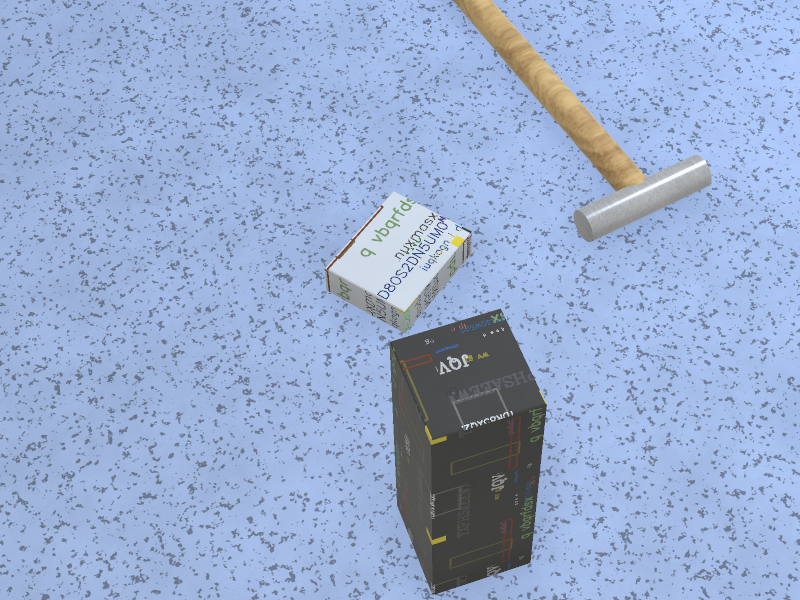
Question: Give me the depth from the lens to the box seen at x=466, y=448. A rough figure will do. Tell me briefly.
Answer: The camera is 0.88 m from the box seen at x=466, y=448.

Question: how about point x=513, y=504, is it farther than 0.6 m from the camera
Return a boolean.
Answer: True

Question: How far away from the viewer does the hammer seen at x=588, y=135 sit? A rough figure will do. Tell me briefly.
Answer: Estimated at 1.22 m.

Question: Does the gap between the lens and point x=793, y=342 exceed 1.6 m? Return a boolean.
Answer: False

